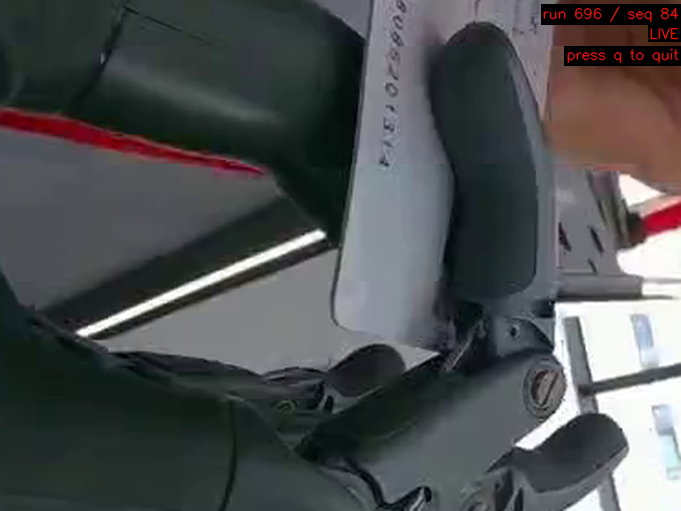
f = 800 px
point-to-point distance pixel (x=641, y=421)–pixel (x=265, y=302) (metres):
1.81
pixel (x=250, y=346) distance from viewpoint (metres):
3.70
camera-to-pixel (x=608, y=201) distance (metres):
1.36
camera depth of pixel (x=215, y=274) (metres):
3.89
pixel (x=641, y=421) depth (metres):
3.54
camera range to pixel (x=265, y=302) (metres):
3.70
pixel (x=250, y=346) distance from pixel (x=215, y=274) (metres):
0.41
